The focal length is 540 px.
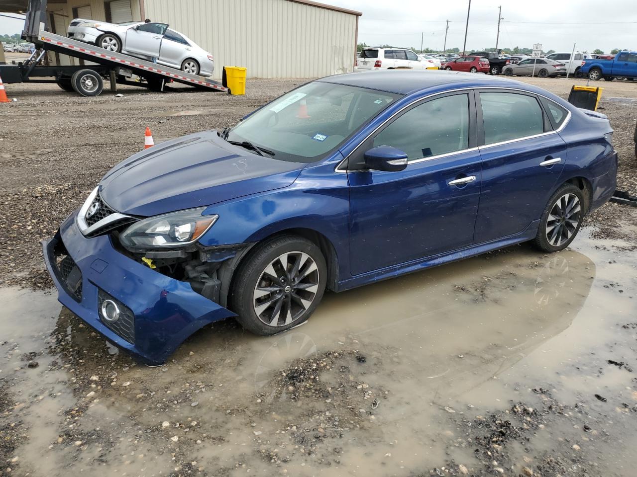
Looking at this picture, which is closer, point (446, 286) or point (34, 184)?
point (446, 286)

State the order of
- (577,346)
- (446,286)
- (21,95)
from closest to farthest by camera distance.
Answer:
(577,346)
(446,286)
(21,95)

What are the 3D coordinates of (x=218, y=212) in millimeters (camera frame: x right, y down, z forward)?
(-582, -150, 3133)

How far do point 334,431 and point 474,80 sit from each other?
9.98 ft

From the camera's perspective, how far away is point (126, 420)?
275cm

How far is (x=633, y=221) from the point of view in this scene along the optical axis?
6.24 metres

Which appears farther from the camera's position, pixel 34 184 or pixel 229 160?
pixel 34 184

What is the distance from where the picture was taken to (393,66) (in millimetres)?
26359

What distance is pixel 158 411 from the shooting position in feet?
9.30

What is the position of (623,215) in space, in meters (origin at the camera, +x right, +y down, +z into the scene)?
(3.69, -0.28, 6.48)

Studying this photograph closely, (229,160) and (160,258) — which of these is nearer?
(160,258)

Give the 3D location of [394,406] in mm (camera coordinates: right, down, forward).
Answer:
(418, 927, 2953)

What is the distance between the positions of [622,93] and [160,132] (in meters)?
20.5

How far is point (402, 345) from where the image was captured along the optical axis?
3.57m

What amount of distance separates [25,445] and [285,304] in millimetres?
1629

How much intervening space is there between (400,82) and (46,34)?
42.6 feet

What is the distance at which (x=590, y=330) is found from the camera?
386cm

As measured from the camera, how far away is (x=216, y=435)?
2.68 metres

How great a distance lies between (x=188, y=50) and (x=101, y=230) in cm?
1520

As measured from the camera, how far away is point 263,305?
3.40m

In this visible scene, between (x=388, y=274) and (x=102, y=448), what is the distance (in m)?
2.21

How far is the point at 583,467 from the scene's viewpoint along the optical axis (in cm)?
258

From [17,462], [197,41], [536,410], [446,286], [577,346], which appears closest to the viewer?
[17,462]
